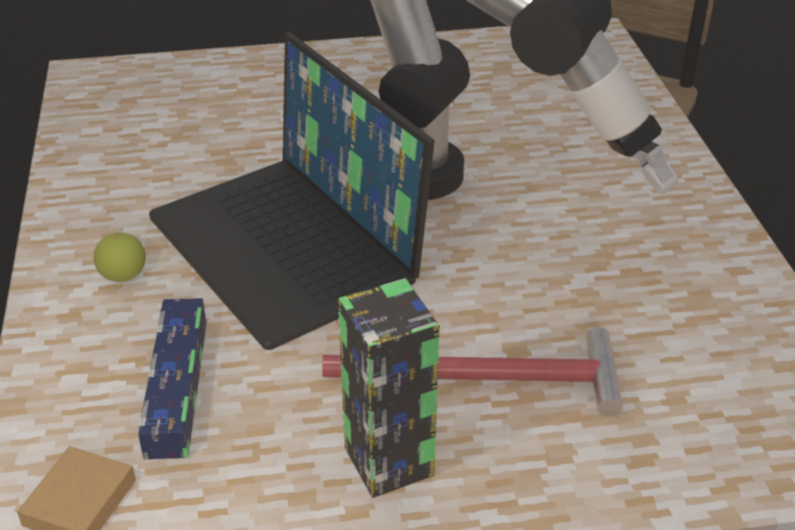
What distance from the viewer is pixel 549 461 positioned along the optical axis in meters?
1.092

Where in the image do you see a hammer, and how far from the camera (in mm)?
[532, 370], 1163 mm

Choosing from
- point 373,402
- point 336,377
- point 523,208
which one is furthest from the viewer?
point 523,208

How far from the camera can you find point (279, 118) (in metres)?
1.597

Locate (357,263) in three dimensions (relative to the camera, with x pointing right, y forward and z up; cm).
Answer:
(-4.9, 131.6, 0.2)

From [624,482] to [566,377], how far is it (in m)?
0.139

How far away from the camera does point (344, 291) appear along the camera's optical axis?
50.24 inches

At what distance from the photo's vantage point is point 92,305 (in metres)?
1.274

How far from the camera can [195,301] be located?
1221 mm

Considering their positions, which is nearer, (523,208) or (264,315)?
(264,315)

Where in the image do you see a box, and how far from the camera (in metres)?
(389, 385), 0.967 metres

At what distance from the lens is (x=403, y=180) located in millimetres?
1250

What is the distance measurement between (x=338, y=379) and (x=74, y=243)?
419 millimetres

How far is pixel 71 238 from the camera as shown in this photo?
4.506ft

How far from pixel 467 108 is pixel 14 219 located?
1.520 meters

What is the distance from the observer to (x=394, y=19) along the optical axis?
131.2 cm

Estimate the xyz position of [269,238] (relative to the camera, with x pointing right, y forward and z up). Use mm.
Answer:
(-160, 1353, 33)

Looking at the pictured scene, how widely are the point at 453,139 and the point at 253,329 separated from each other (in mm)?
479

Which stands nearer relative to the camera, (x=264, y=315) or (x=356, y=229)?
(x=264, y=315)
